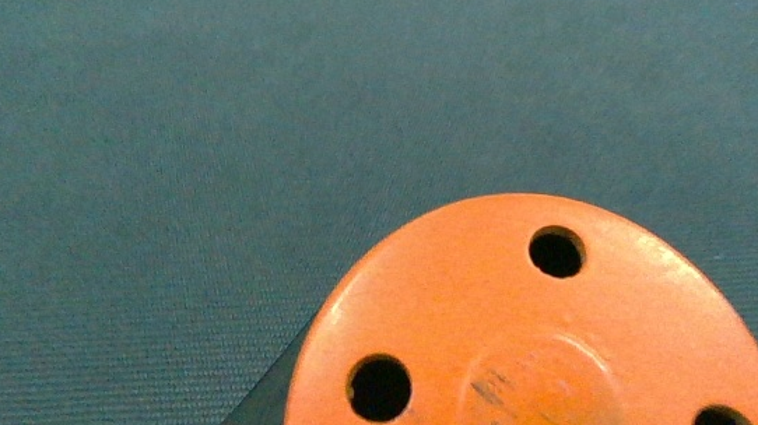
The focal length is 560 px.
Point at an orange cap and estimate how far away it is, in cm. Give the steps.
Pixel: (522, 341)
Edges: (305, 343), (755, 343)
Apparent size = 755 − 305 = 450 px
True size ≈ 5.4 cm
Distance from the camera = focal length × true size / apparent size = 560 × 5.4 / 450 = 6.7 cm
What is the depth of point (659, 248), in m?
0.071
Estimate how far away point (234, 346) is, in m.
0.211
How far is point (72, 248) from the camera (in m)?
0.245
